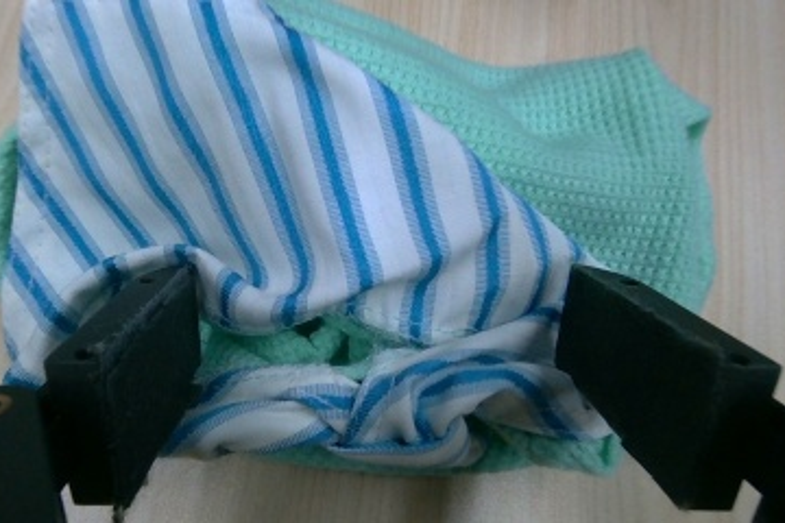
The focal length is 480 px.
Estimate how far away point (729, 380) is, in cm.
5.9
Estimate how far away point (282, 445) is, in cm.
8.9
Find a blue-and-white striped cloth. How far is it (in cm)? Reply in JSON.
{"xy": [223, 153], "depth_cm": 9.1}
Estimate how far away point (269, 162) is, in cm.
9.0
